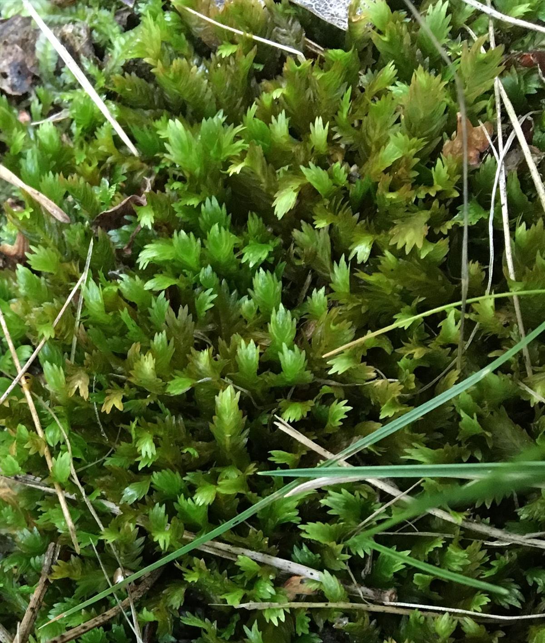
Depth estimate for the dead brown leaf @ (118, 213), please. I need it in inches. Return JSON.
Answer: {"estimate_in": 4.4}
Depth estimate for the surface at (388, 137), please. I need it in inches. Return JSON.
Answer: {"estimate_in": 4.1}
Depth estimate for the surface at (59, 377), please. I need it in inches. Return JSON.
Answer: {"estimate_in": 4.0}
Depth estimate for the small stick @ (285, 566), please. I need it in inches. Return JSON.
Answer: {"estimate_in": 3.8}
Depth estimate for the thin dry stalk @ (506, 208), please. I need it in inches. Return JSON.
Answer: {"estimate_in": 3.9}
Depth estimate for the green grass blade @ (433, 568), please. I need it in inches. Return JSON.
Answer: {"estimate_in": 3.1}
